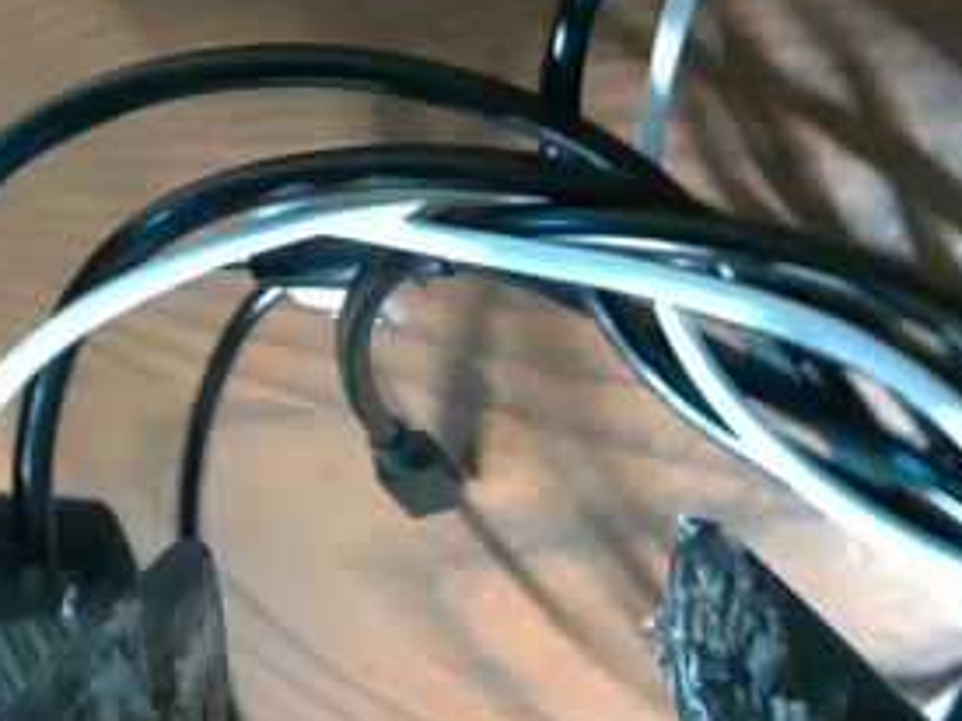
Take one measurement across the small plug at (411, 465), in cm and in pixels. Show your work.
Real span ≈ 1.7 cm
Edges: (390, 440), (448, 510)
Apparent span = sqrt((448 - 390)^2 + (510 - 440)^2) = 91 px
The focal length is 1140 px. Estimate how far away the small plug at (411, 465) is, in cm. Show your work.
Depth = focal length * real span / apparent span = 1140 * 1.7 / 91 = 21.3 cm
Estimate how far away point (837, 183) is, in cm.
12.5
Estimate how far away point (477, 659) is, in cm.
21.4
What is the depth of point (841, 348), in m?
0.111
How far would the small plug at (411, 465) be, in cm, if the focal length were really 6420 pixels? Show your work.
Depth = focal length * real span / apparent span = 6420 * 1.7 / 91 = 119.9 cm
